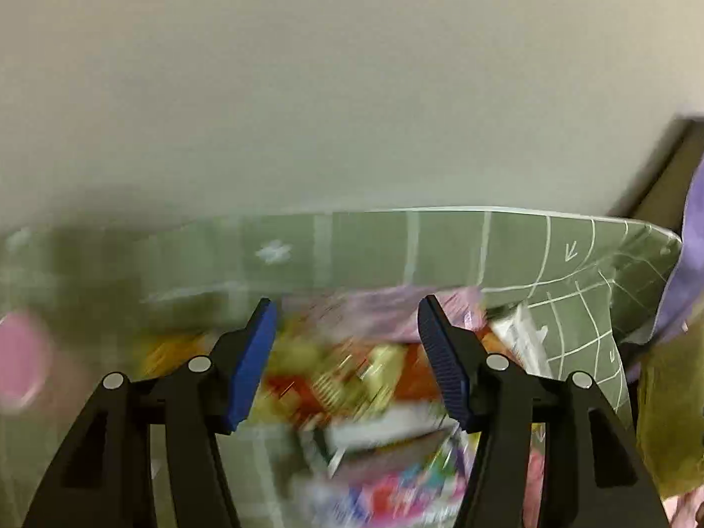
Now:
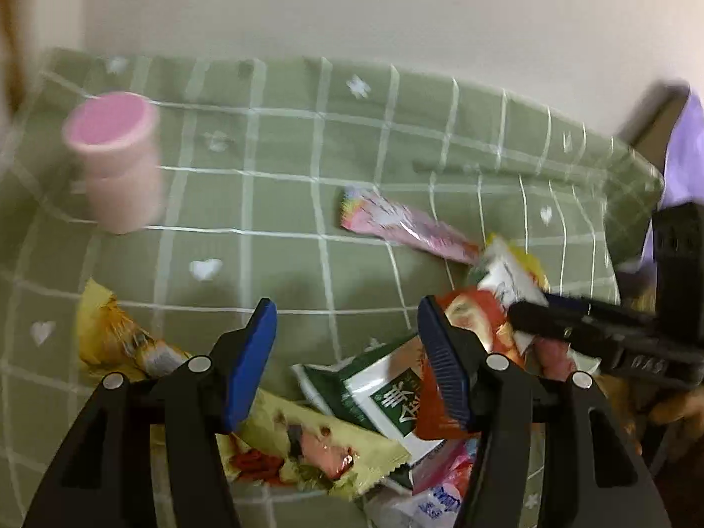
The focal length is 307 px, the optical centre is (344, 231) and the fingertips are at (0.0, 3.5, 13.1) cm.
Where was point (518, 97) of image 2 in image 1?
[506, 214]
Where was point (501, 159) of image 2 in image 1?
[484, 295]
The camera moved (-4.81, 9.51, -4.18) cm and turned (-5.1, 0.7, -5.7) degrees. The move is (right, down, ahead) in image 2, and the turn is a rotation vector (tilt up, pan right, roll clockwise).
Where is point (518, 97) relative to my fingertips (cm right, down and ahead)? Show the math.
In image 1: (506, 214)
Lens distortion: too large to triangulate
Depth by eye: about 21.5 cm
Right of the camera: about 15.0 cm
Down from the camera: about -11.6 cm
From the fingertips = (right, down, depth) - fingertips = (15.0, -11.6, 21.5) - (0.0, 3.5, 13.1) = (15.0, -15.1, 8.4) cm
Would closing now pinch that exact spot? no
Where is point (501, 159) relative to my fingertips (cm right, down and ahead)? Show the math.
In image 1: (484, 295)
Lens distortion: too large to triangulate
Depth by eye: about 22.8 cm
Right of the camera: about 13.1 cm
Down from the camera: about -6.1 cm
From the fingertips = (right, down, depth) - fingertips = (13.1, -6.1, 22.8) - (0.0, 3.5, 13.1) = (13.1, -9.6, 9.7) cm
Would closing now pinch that exact spot? no
